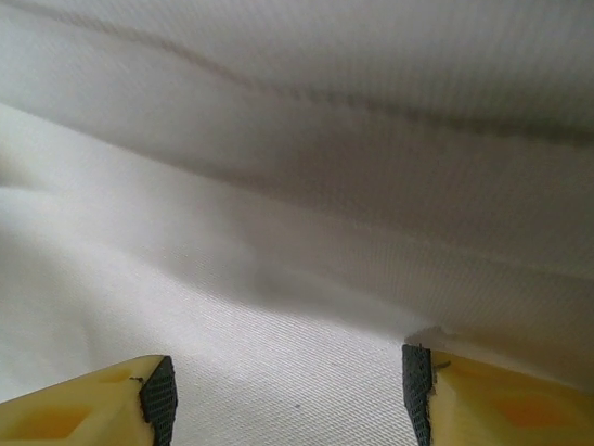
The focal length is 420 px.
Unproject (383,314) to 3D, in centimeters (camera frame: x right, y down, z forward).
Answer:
(1.9, 2.0, 9.5)

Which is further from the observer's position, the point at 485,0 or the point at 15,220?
the point at 15,220

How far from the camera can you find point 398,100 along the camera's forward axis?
7.3 centimetres

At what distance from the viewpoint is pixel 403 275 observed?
88mm

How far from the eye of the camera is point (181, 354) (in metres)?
0.13

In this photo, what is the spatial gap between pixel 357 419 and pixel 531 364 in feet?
0.14

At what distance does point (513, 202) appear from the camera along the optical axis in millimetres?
74

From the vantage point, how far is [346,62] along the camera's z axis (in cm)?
7.3

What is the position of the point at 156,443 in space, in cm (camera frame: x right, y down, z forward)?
(-2.8, 4.3, 8.3)

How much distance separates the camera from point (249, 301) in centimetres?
11.1

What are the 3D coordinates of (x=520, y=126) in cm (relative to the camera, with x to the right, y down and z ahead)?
(3.6, -1.6, 6.8)

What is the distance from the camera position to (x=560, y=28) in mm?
60

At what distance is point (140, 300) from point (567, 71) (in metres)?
0.12

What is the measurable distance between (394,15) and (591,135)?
36mm

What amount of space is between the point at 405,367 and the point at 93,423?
0.206 ft

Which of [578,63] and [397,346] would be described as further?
[397,346]

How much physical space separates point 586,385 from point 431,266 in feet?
0.12

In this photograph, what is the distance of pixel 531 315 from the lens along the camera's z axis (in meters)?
0.08

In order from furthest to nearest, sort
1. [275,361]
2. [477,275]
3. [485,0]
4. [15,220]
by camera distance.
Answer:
1. [15,220]
2. [275,361]
3. [477,275]
4. [485,0]

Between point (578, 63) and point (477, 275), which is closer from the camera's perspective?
point (578, 63)

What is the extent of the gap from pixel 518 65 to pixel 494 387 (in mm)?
53

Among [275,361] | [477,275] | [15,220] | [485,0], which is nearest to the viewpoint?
[485,0]

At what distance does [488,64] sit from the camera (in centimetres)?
6.5
